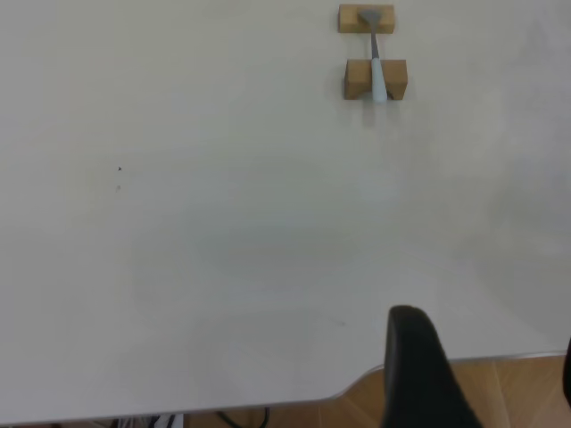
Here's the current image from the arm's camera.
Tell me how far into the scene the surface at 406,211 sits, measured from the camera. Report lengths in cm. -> About 52.2 cm.
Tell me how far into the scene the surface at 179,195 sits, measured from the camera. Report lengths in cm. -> About 53.0 cm.
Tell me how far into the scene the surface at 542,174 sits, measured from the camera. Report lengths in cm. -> About 54.0 cm.
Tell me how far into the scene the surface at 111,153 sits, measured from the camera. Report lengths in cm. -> About 55.0 cm.
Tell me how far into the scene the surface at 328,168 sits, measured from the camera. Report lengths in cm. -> About 54.3 cm.
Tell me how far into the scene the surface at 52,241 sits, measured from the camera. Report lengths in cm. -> About 50.9 cm.
